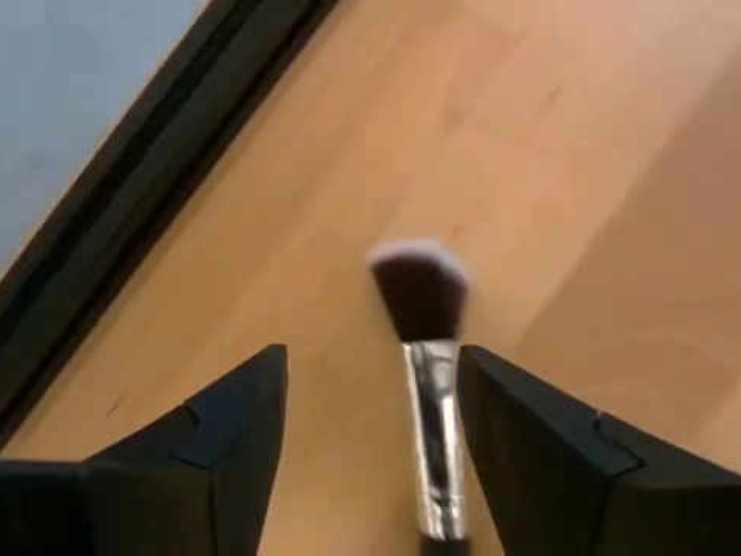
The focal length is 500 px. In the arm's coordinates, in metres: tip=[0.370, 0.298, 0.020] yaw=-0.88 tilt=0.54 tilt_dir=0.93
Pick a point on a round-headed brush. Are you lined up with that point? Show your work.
Round-headed brush: pixel (429, 385)
Where the gripper would land: (371, 370)
Offset right in the picture ≈ 0.015 m
Offset up in the picture ≈ -0.004 m
Picture right, in the arm's axes = (cos(yaw), sin(yaw)) = (cos(-0.88), sin(-0.88)) = (0.637, -0.771)
Picture up, in the arm's axes = (-sin(yaw), cos(yaw)) = (0.771, 0.637)
Move = offset right × picture right + offset up × picture up = 0.015 × (0.637, -0.771) + (-0.004) × (0.771, 0.637) = (0.006, -0.014) m
Goal = tip + move = (0.370, 0.298) + (0.006, -0.014) = (0.376, 0.284) m
Distance to move = √(0.006² + (-0.014)²) = 0.015 m
Lined up (within 0.02 m)? 0.015 < 0.02, so yes
